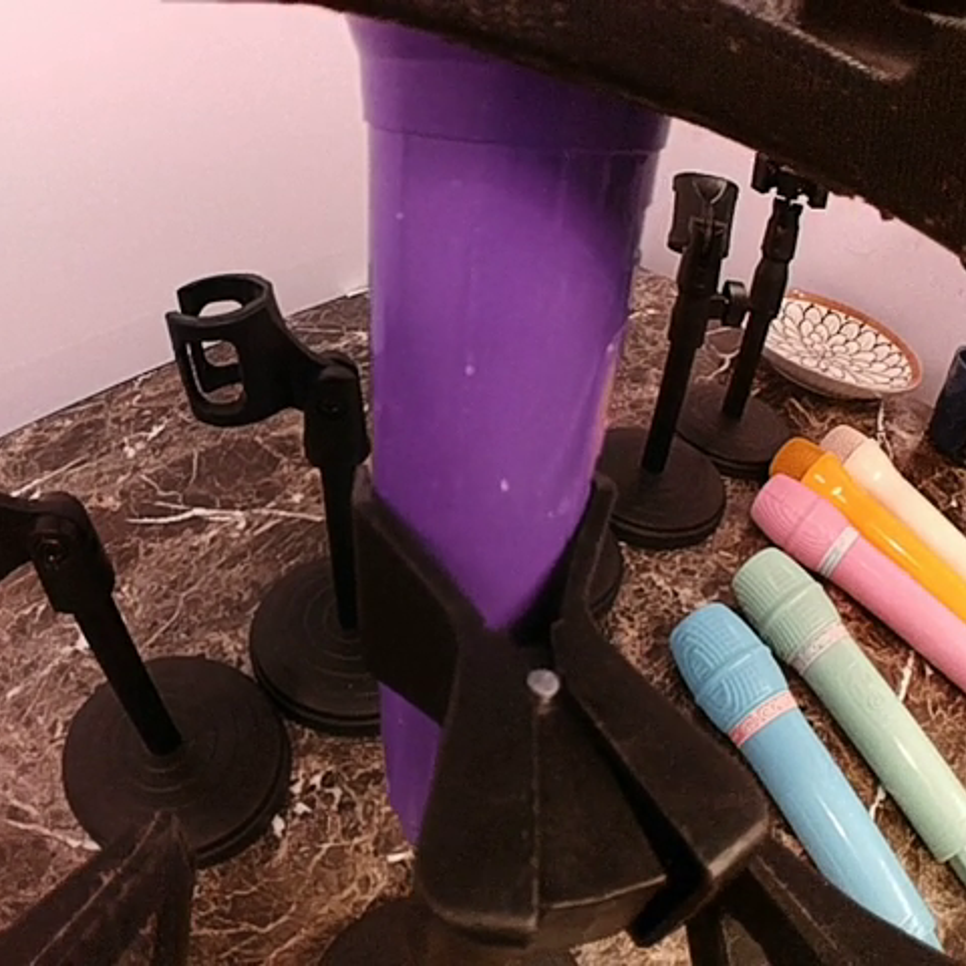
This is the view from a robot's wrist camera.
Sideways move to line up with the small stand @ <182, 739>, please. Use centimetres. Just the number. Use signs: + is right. -11.1
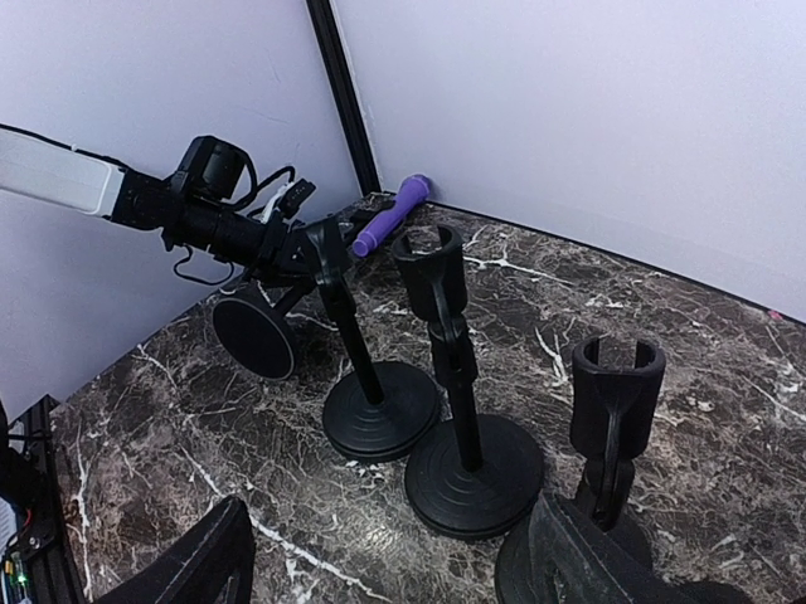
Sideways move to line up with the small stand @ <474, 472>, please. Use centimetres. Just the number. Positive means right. 6.2
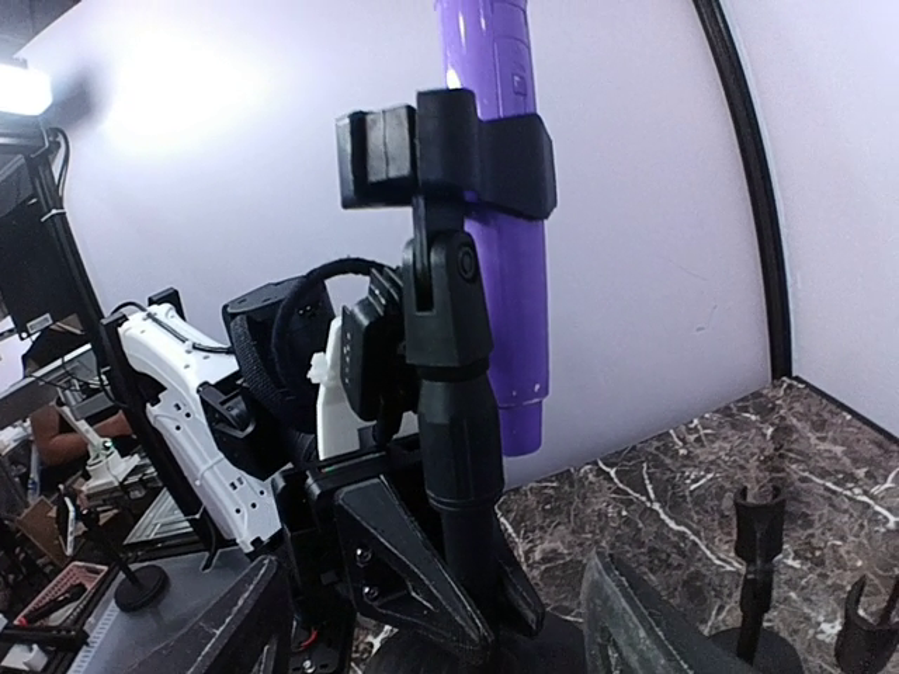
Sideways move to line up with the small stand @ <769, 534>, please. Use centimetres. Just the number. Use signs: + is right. 20.9
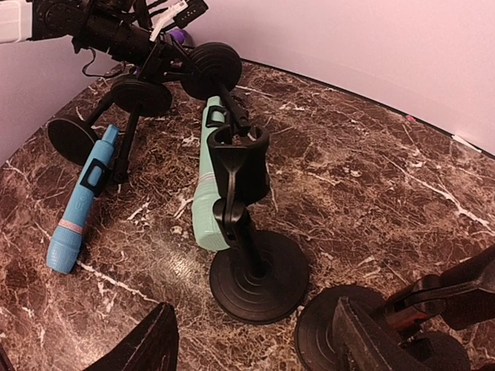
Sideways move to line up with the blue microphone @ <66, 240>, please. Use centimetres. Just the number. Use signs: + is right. -25.0
